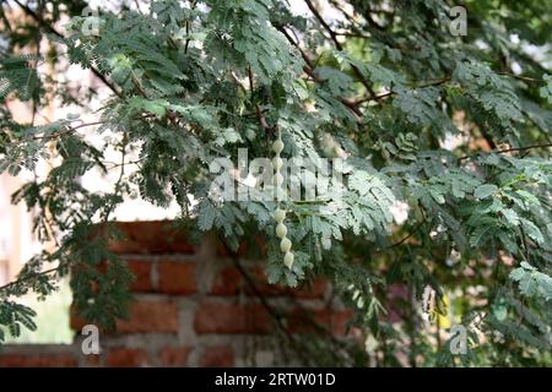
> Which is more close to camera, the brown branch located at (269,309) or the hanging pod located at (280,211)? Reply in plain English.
The hanging pod sits closer.
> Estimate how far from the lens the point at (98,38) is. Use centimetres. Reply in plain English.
The camera is 165 cm from the point at (98,38).
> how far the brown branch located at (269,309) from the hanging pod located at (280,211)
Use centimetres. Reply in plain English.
Around 80 cm.
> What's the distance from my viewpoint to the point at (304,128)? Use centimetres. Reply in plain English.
172 cm.
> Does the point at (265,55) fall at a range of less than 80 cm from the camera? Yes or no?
No.
